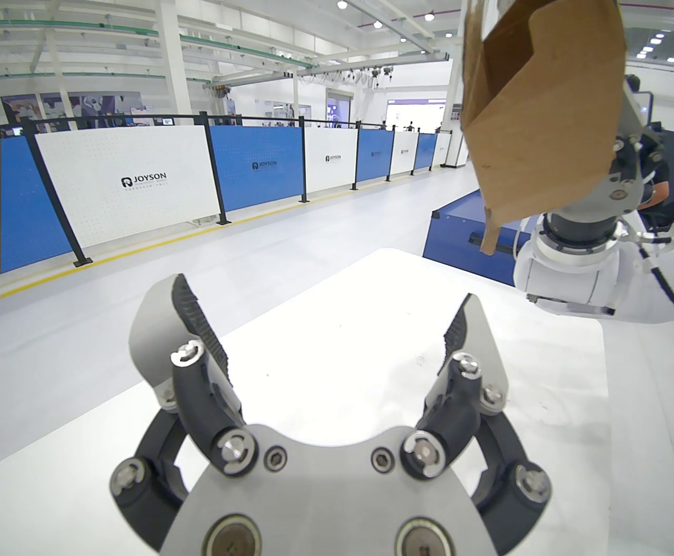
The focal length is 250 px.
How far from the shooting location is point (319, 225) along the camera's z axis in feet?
9.925

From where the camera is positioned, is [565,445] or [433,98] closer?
[565,445]

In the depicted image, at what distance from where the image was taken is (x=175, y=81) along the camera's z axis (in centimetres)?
218.9

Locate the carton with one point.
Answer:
(532, 131)

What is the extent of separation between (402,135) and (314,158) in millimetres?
2295

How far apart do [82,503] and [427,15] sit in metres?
8.297

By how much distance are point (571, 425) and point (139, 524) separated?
0.513 metres

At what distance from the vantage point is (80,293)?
1.773 m

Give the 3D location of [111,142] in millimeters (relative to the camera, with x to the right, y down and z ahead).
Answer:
(-1862, -1221, 2038)

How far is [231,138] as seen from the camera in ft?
9.032

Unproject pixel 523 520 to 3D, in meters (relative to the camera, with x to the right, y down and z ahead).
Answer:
(0.048, 0.059, 0.056)

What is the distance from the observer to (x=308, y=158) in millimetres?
3579

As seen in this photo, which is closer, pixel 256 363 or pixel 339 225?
pixel 256 363

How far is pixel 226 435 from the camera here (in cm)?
6.1

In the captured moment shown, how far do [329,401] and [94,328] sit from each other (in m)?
1.812

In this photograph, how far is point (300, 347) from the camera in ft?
1.525

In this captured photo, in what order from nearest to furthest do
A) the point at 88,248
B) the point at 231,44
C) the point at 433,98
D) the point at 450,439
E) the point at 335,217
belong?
the point at 450,439, the point at 88,248, the point at 335,217, the point at 231,44, the point at 433,98

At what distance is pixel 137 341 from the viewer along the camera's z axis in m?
0.075
